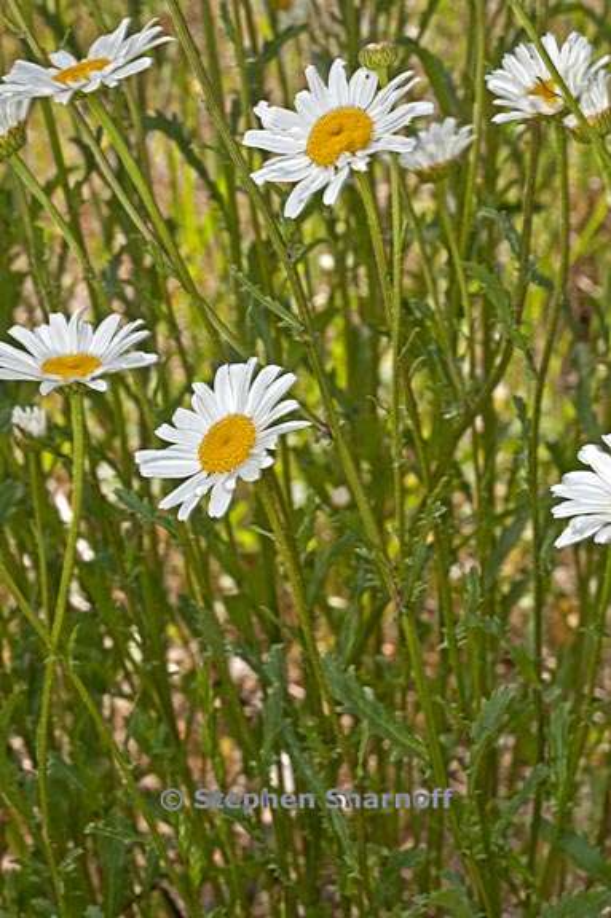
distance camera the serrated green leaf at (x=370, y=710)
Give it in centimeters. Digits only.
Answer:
57.5
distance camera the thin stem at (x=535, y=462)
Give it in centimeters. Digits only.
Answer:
60.5
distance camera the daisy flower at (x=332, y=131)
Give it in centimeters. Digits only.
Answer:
54.0
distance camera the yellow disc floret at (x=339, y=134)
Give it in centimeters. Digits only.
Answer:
53.9
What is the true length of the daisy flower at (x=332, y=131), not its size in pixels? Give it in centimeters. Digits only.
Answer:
4.6
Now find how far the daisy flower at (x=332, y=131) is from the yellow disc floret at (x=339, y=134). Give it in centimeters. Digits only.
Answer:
0.2
